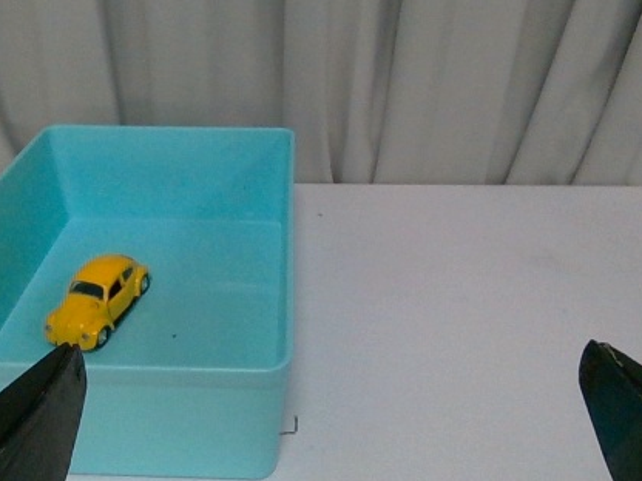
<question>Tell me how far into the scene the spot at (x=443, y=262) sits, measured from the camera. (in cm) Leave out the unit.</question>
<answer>59.8</answer>
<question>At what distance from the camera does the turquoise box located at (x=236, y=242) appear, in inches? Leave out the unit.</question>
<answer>23.3</answer>
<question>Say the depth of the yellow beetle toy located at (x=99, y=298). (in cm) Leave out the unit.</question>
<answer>43.9</answer>
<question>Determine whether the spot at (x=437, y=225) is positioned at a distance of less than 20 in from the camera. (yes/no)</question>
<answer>No</answer>
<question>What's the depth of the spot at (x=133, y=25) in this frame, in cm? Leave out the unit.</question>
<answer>56.8</answer>
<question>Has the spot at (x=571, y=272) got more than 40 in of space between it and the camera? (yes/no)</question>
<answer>No</answer>
